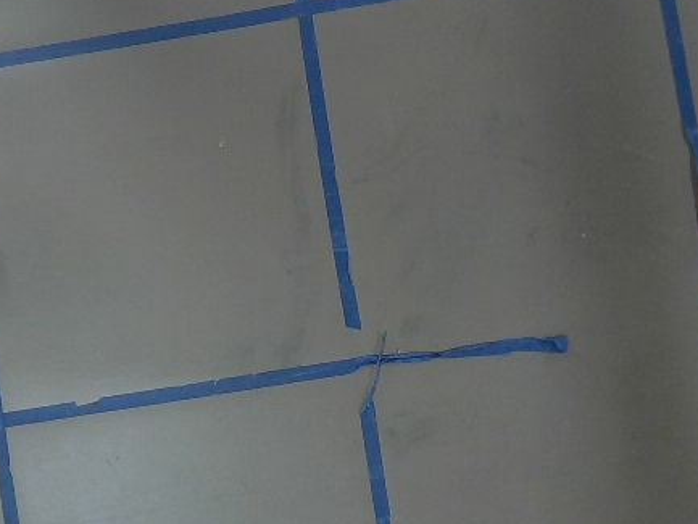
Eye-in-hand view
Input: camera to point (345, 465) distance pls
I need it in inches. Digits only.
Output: 19.3
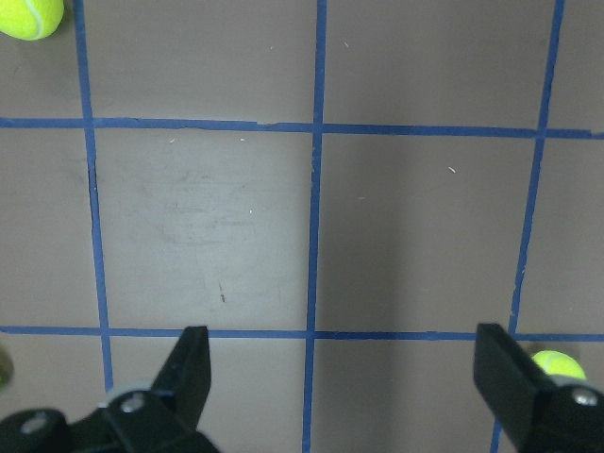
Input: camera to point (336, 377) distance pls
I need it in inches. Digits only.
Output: 21.2
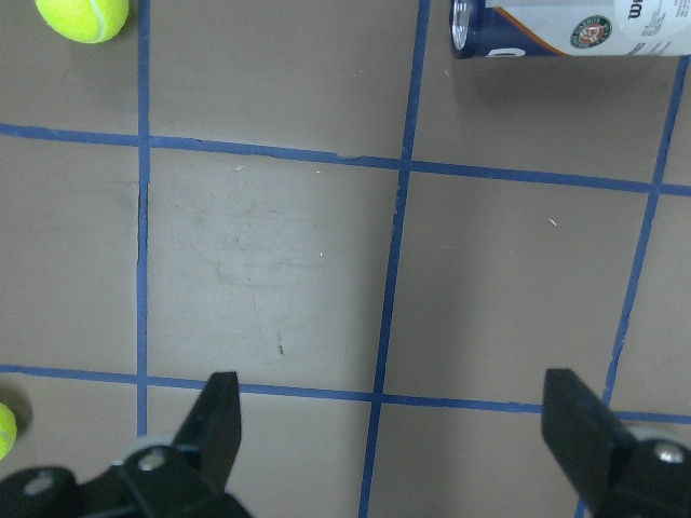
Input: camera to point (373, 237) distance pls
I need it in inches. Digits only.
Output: 19.1
